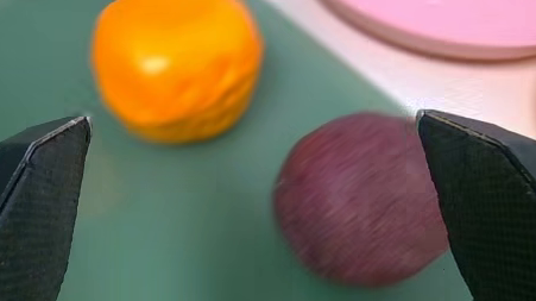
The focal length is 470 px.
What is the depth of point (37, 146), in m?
0.07
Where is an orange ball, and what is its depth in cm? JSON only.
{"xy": [177, 46], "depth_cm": 17.9}
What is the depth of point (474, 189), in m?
0.08
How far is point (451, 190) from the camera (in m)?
0.09
